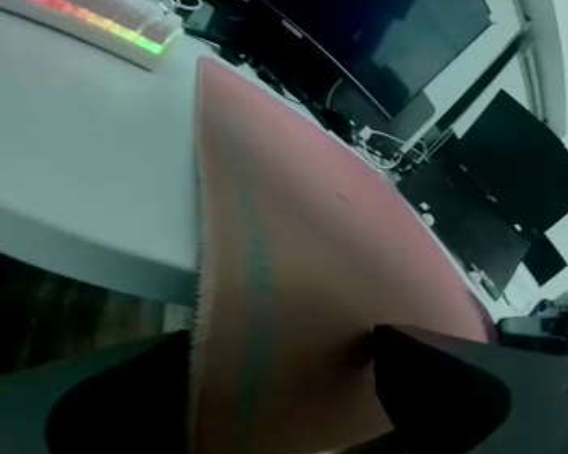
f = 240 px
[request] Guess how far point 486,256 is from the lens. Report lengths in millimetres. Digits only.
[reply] 475
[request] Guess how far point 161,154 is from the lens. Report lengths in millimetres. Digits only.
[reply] 91
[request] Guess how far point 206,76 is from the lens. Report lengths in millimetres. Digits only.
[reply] 194
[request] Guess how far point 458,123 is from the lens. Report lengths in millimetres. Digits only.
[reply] 1019
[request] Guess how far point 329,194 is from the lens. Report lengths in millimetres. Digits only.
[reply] 175
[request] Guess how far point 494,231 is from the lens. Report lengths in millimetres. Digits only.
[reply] 509
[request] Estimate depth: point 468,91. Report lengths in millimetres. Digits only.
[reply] 886
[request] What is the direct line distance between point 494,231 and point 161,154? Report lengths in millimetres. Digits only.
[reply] 720
